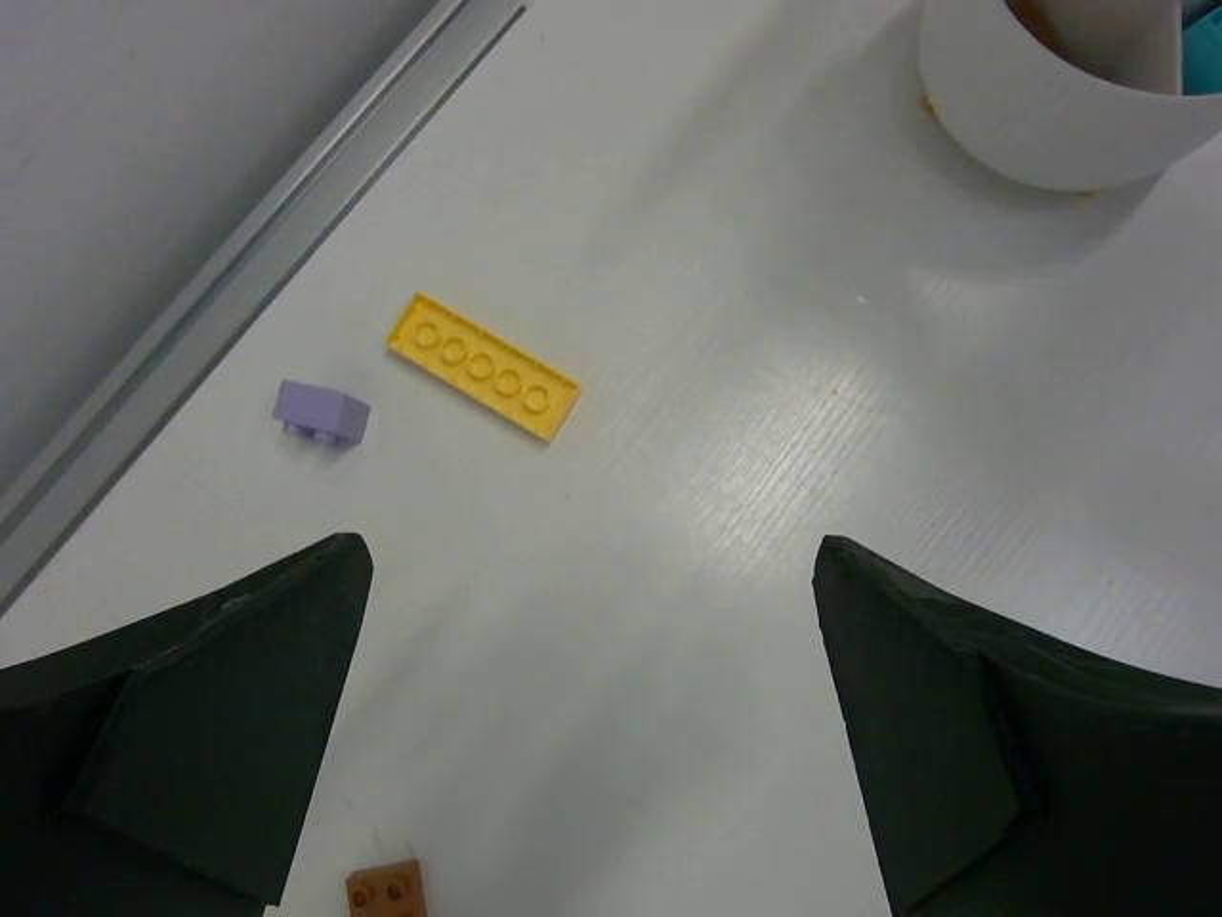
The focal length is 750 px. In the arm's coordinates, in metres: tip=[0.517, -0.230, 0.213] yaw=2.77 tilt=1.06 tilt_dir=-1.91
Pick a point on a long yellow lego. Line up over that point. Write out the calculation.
Long yellow lego: pixel (434, 339)
Spot straight below the gripper: (634, 577)
Gap right in the image ≈ -0.097 m
Gap up in the image ≈ 0.116 m
Image right, in the arm's axes = (cos(yaw), sin(yaw)) = (cos(2.77), sin(2.77)) = (-0.932, 0.363)
Image up, in the arm's axes = (-sin(yaw), cos(yaw)) = (-0.363, -0.932)
Move = gap right · image right + gap up · image up = -0.097 · (-0.932, 0.363) + 0.116 · (-0.363, -0.932) = (0.048, -0.143) m
Goal = tip + move = (0.517, -0.230) + (0.048, -0.143) = (0.565, -0.373) m
Distance to move = √(0.048² + (-0.143)²) = 0.151 m
Lined up already (within 0.02 m)? 0.151 ≥ 0.02, so no
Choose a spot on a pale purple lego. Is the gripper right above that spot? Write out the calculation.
Pale purple lego: pixel (316, 411)
Spot straight below the gripper: (634, 577)
Gap right in the image ≈ -0.143 m
Gap up in the image ≈ 0.074 m
Image right, in the arm's axes = (cos(yaw), sin(yaw)) = (cos(2.77), sin(2.77)) = (-0.932, 0.363)
Image up, in the arm's axes = (-sin(yaw), cos(yaw)) = (-0.363, -0.932)
Move = gap right · image right + gap up · image up = -0.143 · (-0.932, 0.363) + 0.074 · (-0.363, -0.932) = (0.106, -0.121) m
Goal = tip + move = (0.517, -0.230) + (0.106, -0.121) = (0.623, -0.351) m
Distance to move = √(0.106² + (-0.121)²) = 0.161 m
Lined up (within 0.02 m)? 0.161 ≥ 0.02, so no
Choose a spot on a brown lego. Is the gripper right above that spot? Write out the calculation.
Brown lego: pixel (388, 889)
Spot straight below the gripper: (634, 577)
Gap right in the image ≈ -0.110 m
Gap up in the image ≈ -0.137 m
Image right, in the arm's axes = (cos(yaw), sin(yaw)) = (cos(2.77), sin(2.77)) = (-0.932, 0.363)
Image up, in the arm's axes = (-sin(yaw), cos(yaw)) = (-0.363, -0.932)
Move = gap right · image right + gap up · image up = -0.110 · (-0.932, 0.363) + (-0.137) · (-0.363, -0.932) = (0.152, 0.088) m
Goal = tip + move = (0.517, -0.230) + (0.152, 0.088) = (0.669, -0.142) m
Distance to move = √(0.152² + 0.088²) = 0.176 m
Lined up (within 0.02 m)? 0.176 ≥ 0.02, so no
